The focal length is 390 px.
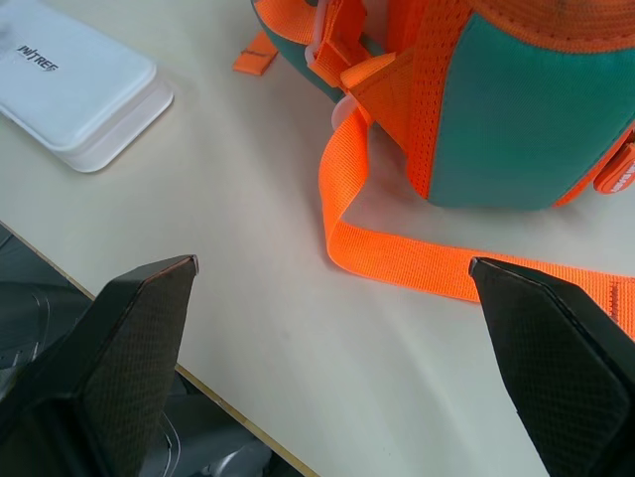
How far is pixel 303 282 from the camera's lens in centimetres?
19.4

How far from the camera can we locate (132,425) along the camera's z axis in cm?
6.6

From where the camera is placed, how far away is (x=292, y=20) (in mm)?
181

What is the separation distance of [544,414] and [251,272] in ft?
0.495

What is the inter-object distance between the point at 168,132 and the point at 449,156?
187 mm

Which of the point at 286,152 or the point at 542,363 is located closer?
the point at 542,363

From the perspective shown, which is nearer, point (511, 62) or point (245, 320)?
point (511, 62)

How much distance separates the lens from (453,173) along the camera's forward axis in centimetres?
15.5

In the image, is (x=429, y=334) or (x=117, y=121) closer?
(x=429, y=334)

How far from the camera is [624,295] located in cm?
15.9

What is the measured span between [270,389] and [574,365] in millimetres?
138

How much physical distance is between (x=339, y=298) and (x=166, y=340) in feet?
0.377

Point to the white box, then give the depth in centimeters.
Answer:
[74,84], 24.3 centimeters

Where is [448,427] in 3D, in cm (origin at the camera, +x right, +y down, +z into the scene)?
(5.6, 7.7, 15.8)

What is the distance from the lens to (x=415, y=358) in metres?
0.170

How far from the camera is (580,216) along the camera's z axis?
0.589 feet

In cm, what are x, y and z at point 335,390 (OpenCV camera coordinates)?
(1.0, 6.7, 17.3)

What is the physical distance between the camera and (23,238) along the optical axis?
0.245m
